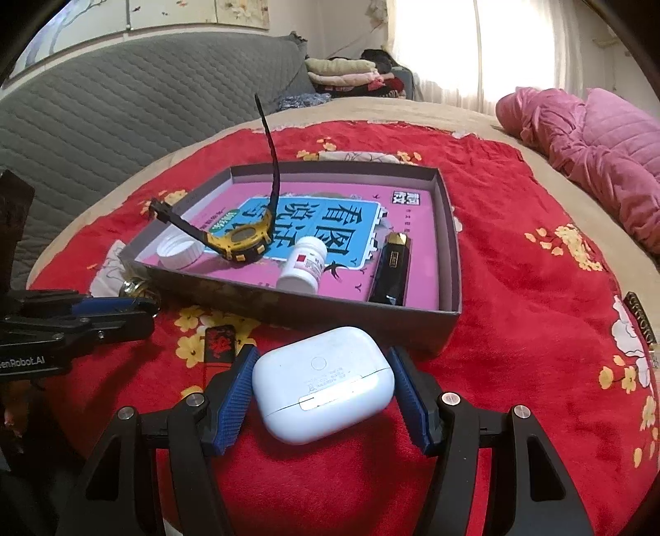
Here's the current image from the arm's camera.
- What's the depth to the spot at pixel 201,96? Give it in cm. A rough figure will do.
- 74 centimeters
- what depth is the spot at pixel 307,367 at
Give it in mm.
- 98 millimeters
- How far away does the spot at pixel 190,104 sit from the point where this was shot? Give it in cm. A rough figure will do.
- 71 centimeters
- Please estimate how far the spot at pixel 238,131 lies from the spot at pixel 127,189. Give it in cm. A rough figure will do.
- 39 centimeters
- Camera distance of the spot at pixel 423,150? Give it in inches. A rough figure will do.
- 16 inches
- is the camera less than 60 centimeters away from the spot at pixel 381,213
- yes
